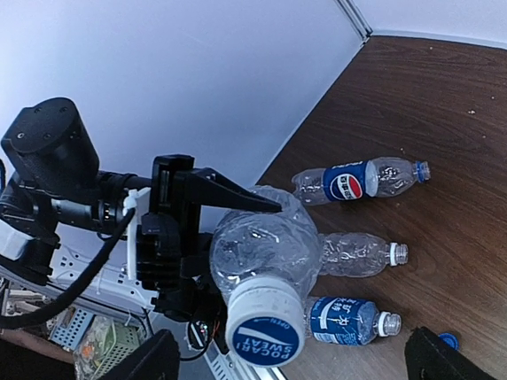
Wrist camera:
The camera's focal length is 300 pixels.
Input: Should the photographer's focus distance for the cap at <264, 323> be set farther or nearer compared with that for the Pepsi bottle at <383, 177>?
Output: nearer
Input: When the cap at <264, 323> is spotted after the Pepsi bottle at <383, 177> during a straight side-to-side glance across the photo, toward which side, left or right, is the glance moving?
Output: left
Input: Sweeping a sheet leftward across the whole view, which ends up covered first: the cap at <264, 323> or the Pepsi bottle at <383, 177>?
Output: the Pepsi bottle
